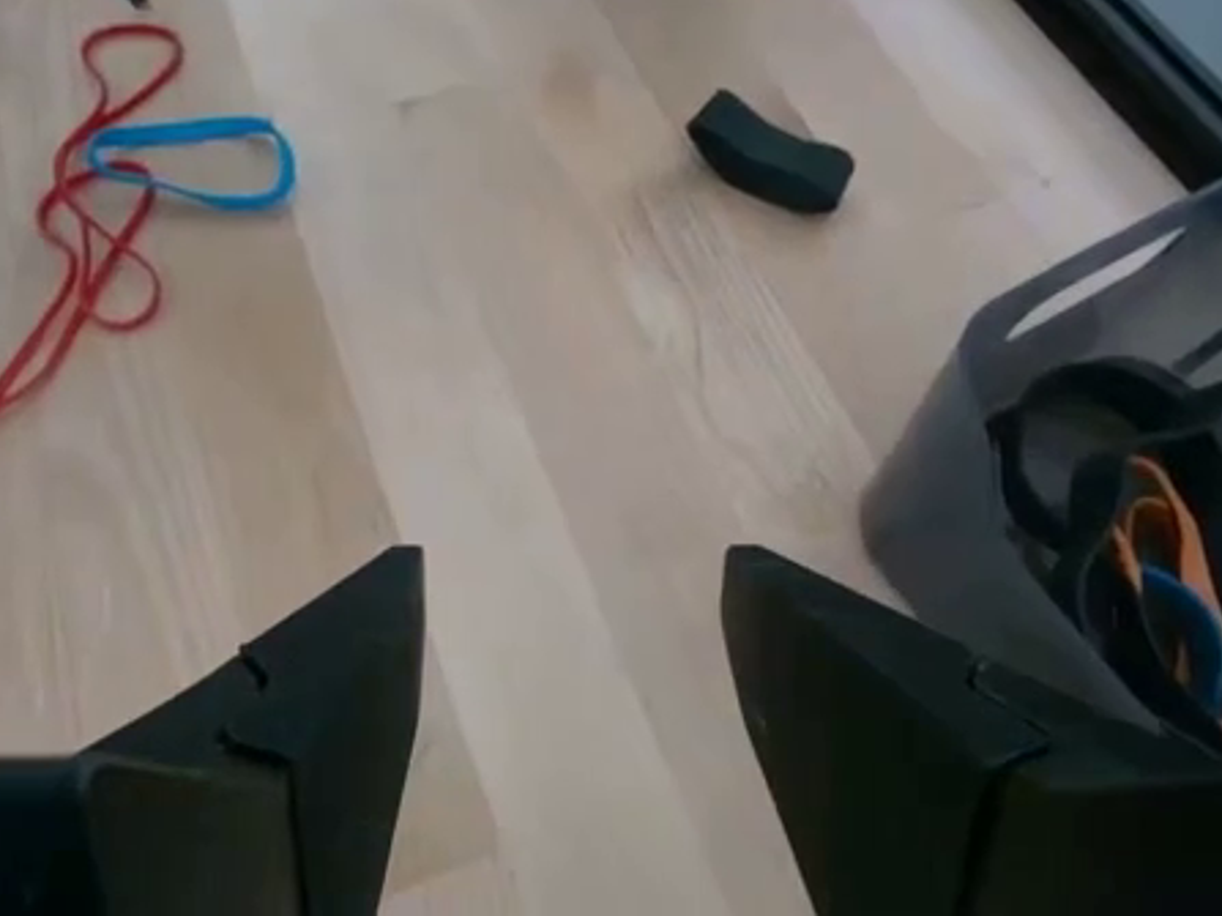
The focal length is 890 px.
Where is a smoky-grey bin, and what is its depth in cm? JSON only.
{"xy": [1138, 534], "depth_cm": 22.8}
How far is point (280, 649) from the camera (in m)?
0.075
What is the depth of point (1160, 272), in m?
0.234
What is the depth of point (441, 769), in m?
0.222
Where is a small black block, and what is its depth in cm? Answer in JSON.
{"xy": [769, 151], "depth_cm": 29.4}
